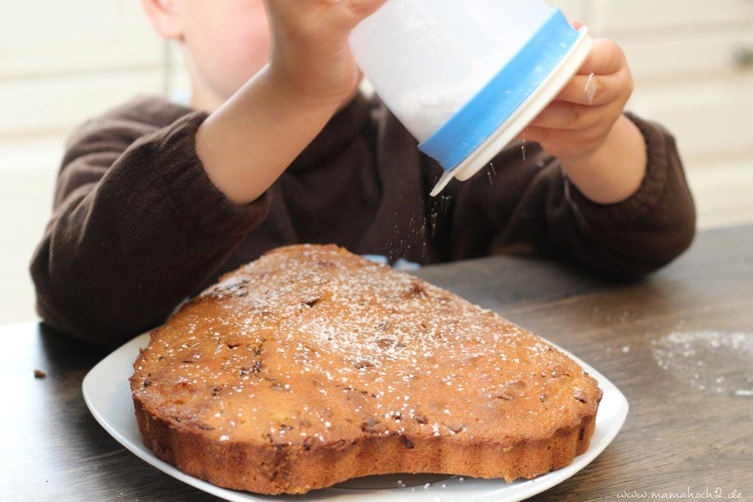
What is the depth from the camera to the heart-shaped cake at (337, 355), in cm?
54.1
